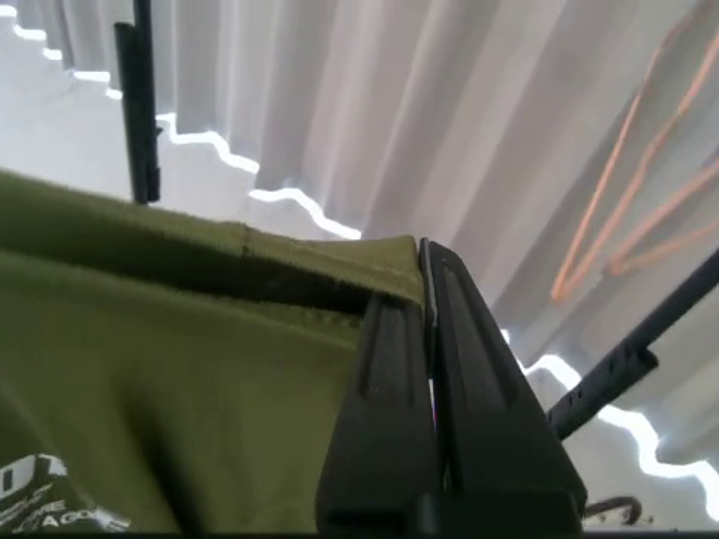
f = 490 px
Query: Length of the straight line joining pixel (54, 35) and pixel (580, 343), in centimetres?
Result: It's about 208.5 centimetres.
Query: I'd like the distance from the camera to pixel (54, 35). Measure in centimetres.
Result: Its depth is about 179.3 centimetres.
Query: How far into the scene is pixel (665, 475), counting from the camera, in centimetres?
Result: 123.3 centimetres or so.
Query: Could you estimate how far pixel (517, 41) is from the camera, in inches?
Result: It's roughly 38.9 inches from the lens.
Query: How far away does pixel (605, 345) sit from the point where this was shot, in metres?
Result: I'd say 1.233 metres.
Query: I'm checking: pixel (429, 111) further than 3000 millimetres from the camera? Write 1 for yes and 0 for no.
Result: 0
